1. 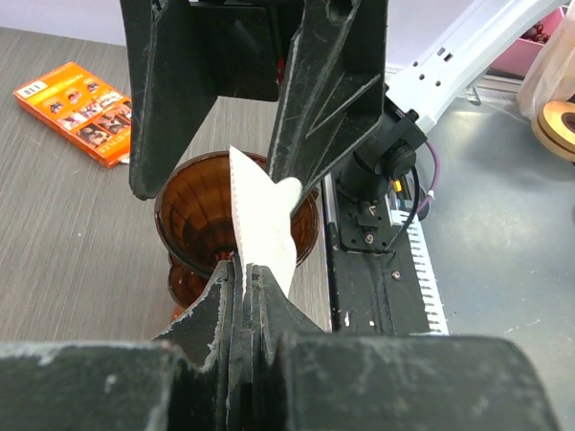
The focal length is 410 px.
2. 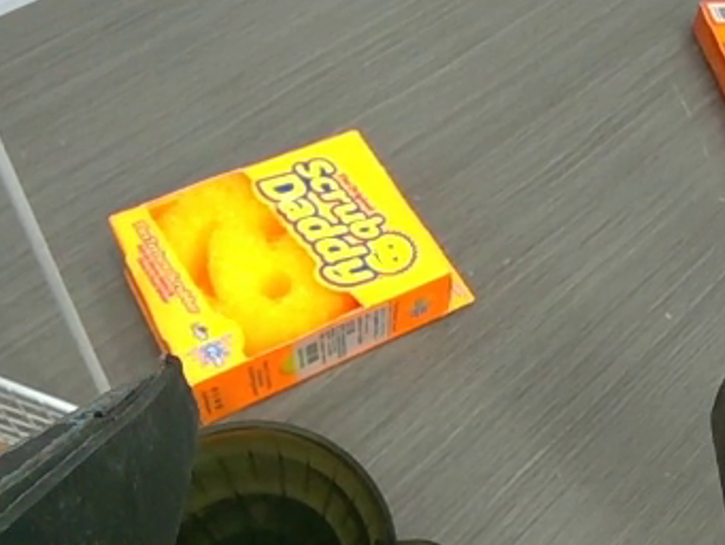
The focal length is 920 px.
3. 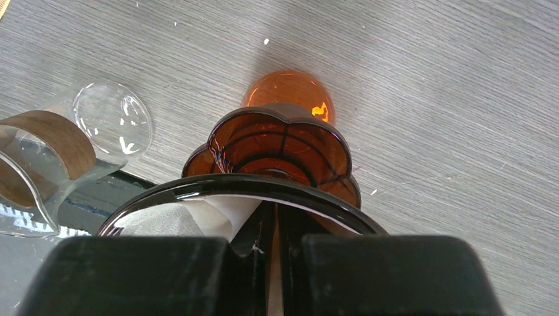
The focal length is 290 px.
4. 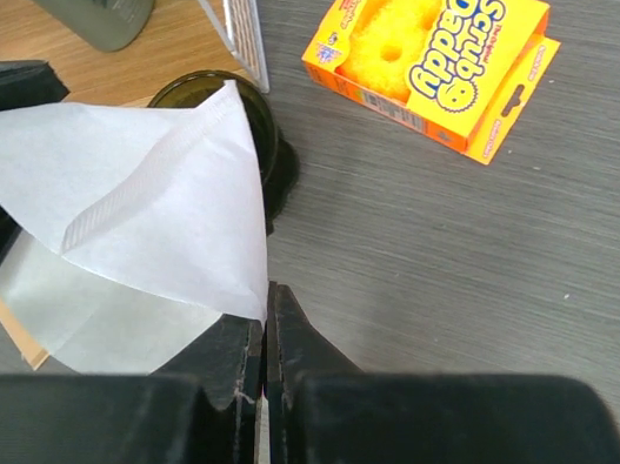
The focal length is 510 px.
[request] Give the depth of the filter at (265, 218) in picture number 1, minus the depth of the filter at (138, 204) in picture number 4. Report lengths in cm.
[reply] 2.3cm.
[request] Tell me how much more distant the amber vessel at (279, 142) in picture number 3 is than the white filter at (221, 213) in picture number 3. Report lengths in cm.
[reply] 5.3cm.
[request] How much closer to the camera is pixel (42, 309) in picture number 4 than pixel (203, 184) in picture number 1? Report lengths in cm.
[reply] 13.7cm.
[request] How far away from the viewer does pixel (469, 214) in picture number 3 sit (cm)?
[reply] 30.8cm.
